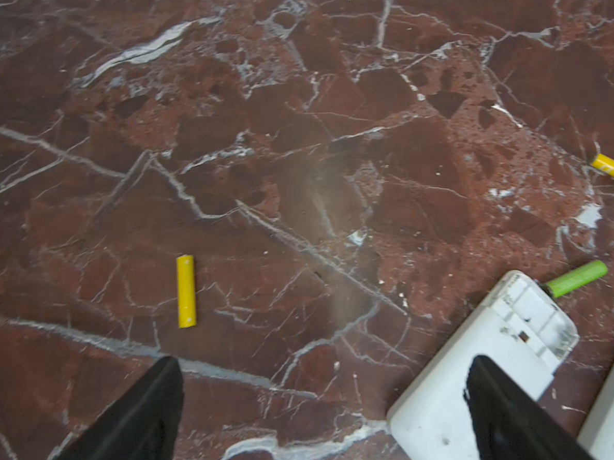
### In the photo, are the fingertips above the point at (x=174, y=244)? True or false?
false

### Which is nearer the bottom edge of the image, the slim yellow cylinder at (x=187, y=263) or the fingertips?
the fingertips

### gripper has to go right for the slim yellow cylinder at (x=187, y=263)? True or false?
false

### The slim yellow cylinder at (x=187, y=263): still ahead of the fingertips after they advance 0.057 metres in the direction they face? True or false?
true

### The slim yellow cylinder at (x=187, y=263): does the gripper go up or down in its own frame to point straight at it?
down

